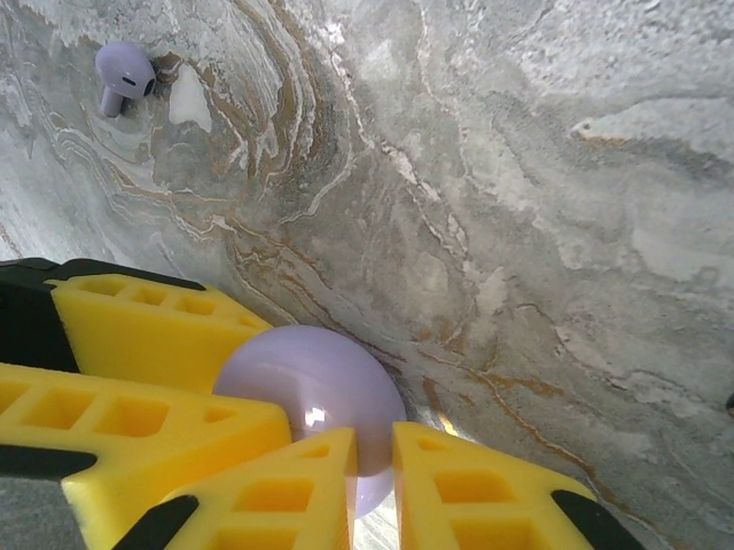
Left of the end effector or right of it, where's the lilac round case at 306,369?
left
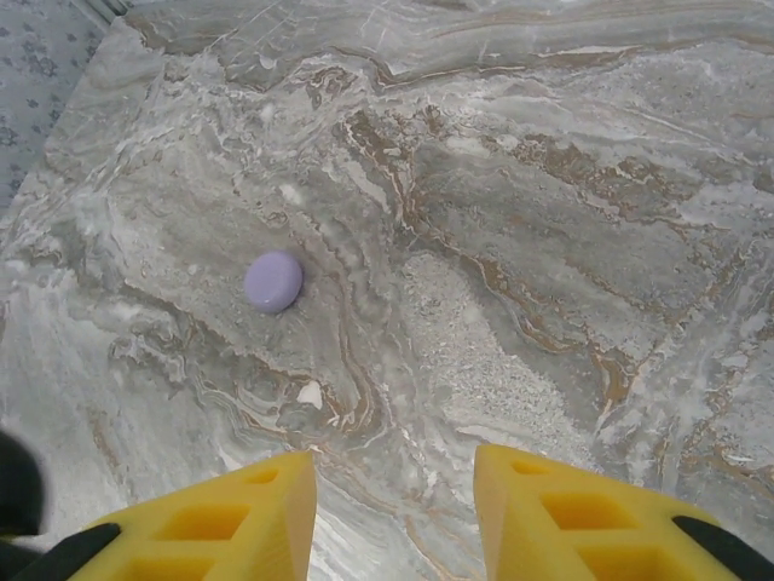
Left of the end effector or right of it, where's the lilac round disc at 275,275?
left
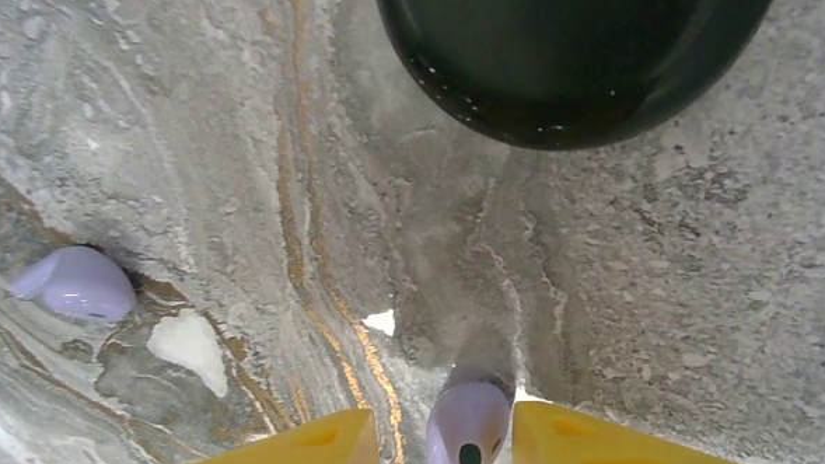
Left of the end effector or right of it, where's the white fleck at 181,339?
left
